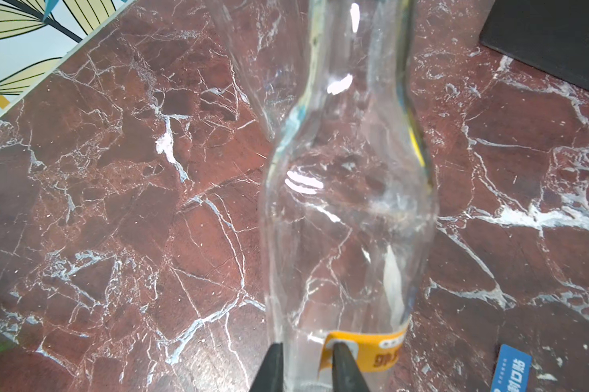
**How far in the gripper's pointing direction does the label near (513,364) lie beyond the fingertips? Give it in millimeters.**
66

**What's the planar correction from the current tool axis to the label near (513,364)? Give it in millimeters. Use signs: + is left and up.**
(-151, -97)

